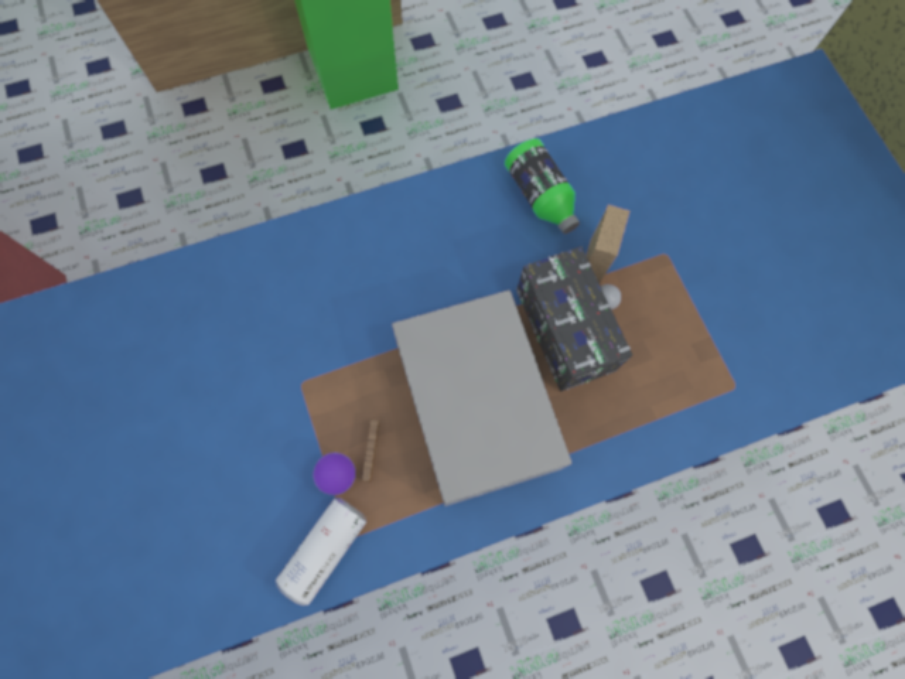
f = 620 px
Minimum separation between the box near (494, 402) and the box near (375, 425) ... 2 in
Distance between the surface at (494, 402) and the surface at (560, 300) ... 7 in
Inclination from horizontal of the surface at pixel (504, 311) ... 0 deg
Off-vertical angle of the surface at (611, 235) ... 90 deg
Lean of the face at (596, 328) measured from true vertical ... 90 deg
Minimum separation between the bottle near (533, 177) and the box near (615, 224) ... 1 in
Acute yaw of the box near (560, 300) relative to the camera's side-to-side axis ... 70 deg
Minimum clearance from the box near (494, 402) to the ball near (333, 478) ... 4 in
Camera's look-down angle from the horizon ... 73 deg
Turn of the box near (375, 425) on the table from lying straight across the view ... 84 deg
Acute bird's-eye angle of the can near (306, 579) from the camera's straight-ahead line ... 32 deg
